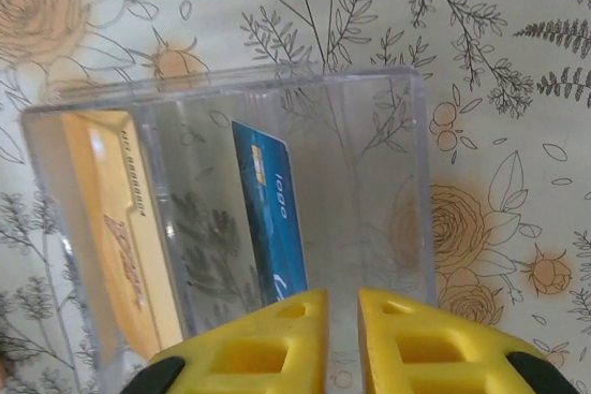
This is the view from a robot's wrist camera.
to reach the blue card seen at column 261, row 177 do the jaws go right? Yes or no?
no
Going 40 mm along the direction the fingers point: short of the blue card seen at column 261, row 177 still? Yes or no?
yes
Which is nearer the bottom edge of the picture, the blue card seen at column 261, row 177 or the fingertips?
the fingertips
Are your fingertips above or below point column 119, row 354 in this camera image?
above
